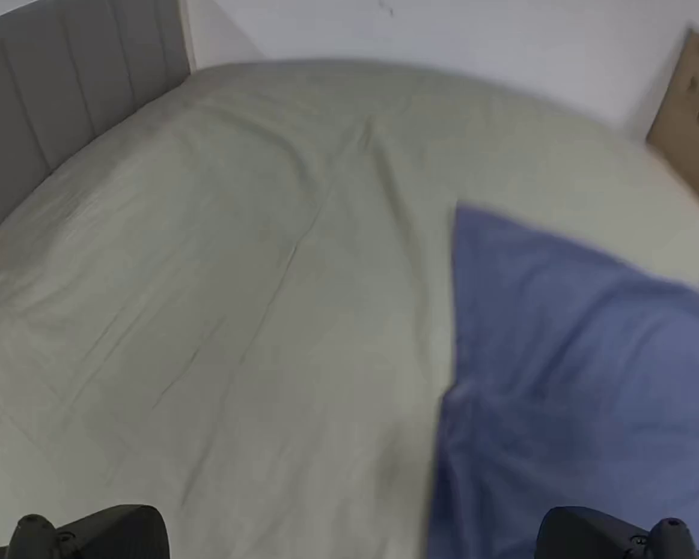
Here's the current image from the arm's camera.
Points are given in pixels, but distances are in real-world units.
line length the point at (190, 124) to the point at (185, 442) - 23 inches
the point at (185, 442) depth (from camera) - 7 inches
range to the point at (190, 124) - 23 inches
